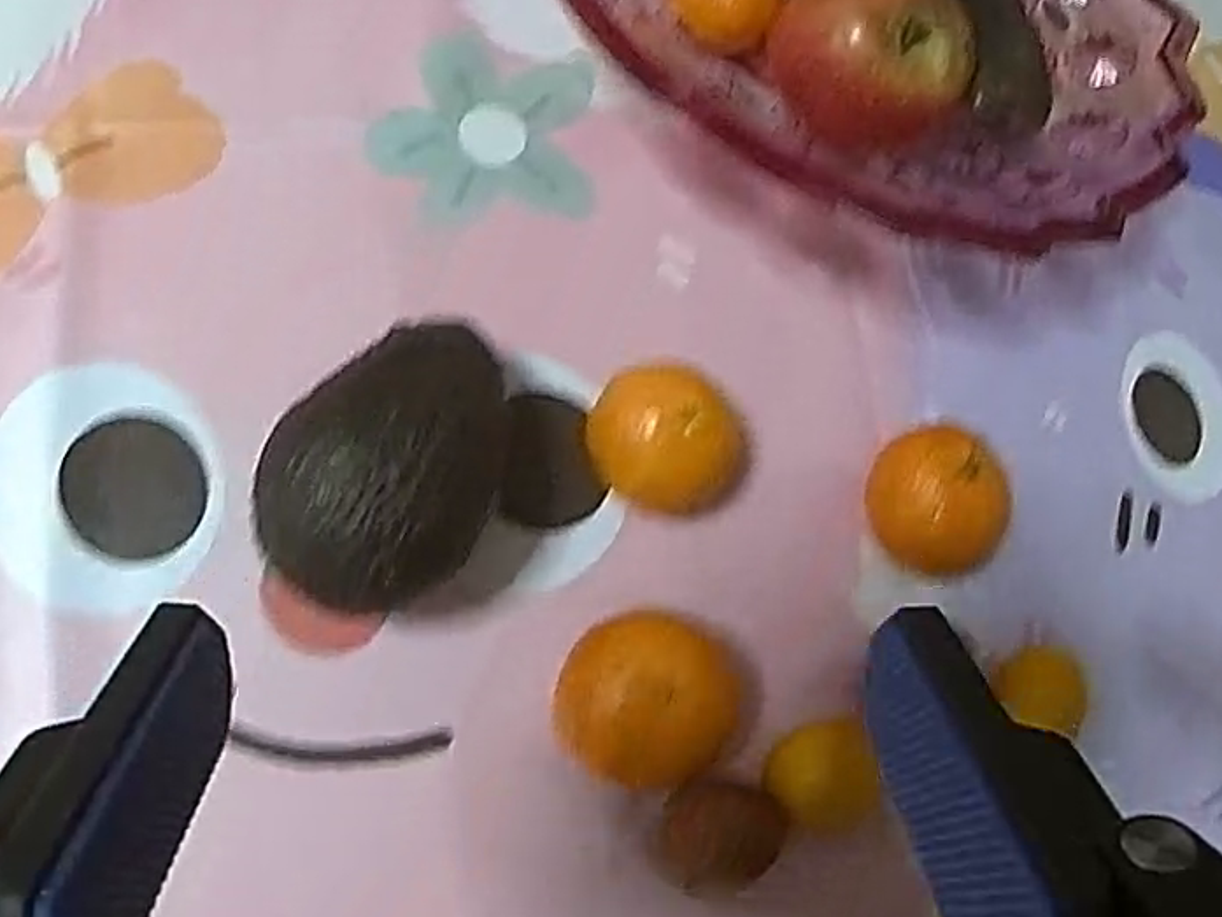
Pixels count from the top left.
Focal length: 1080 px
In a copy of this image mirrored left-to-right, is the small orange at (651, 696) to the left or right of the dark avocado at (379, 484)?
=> Left.
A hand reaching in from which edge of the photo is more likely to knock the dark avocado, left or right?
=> Left.
